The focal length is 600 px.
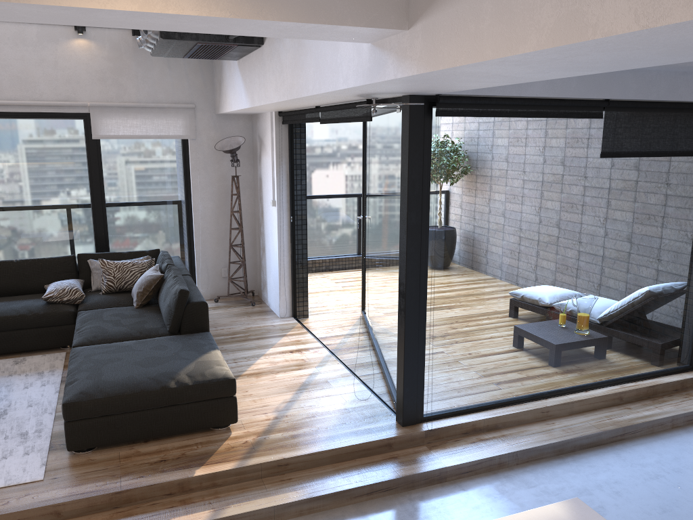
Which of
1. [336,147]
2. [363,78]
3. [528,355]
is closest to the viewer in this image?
[363,78]

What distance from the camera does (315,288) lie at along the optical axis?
24.5 ft

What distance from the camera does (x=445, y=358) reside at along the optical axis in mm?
3909

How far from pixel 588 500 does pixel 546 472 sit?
322 mm

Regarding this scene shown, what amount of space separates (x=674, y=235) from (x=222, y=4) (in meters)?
3.78

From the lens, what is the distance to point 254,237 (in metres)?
6.91

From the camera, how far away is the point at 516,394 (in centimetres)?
419

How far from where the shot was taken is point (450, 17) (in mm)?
2040

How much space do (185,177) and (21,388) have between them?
2.91 meters

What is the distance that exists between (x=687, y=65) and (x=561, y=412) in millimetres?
2367

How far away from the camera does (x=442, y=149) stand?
3593 millimetres

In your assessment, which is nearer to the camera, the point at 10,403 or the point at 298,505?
the point at 298,505

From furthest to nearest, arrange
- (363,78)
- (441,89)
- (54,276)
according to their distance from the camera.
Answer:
(54,276) > (441,89) > (363,78)

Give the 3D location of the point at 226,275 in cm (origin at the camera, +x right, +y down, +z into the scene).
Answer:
(-137, 7, 685)

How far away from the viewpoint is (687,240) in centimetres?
451

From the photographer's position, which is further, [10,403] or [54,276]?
[54,276]

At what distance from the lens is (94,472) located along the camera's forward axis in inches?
131

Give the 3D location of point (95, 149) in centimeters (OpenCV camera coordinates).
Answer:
(-257, -122, 616)

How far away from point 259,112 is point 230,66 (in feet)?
1.72

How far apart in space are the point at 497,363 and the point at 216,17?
291cm

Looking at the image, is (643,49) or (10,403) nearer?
(643,49)

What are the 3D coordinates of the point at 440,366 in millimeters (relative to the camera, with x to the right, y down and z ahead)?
(610, 634, 3906)

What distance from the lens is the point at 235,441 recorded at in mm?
3663
